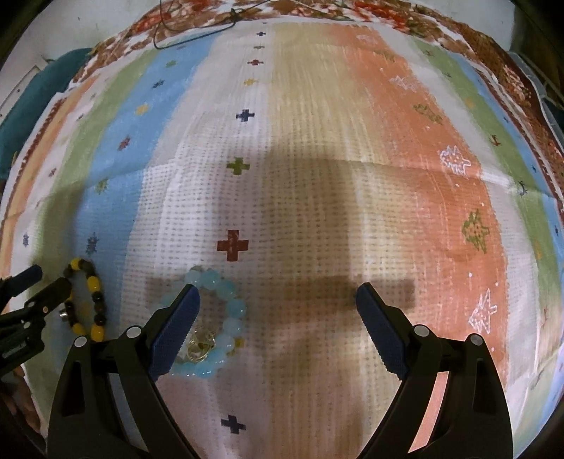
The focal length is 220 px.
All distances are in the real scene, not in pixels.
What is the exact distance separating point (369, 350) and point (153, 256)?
0.15m

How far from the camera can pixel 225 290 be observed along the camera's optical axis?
4.68 inches

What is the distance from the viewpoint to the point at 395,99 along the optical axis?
17.5 cm

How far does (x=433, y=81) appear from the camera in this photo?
0.664 feet

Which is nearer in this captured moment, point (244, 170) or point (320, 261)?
point (320, 261)

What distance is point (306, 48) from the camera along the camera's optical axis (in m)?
0.22

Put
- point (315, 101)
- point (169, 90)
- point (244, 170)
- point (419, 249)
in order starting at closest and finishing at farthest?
point (419, 249) → point (244, 170) → point (315, 101) → point (169, 90)

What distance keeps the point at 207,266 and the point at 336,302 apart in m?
0.08

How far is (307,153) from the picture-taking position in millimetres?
149

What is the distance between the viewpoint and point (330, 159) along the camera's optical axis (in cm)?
14.6

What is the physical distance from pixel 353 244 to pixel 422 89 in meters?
0.24

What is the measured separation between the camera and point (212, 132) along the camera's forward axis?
162 mm

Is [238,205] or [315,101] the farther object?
[315,101]

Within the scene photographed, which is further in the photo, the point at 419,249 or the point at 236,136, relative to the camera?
the point at 236,136

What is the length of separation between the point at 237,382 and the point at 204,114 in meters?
0.21

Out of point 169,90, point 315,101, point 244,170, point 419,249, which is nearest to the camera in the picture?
point 419,249

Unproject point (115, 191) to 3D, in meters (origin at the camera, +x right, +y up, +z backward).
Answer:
(-0.148, 0.035, -0.151)

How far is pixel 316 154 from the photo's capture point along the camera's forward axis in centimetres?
14.8

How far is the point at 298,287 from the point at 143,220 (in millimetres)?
120

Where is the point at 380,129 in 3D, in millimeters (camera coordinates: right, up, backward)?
(85, 87, -157)

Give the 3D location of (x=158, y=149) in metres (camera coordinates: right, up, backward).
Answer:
(-0.109, 0.072, -0.162)

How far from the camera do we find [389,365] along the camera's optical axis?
66mm

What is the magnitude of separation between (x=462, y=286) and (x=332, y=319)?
10.1 centimetres
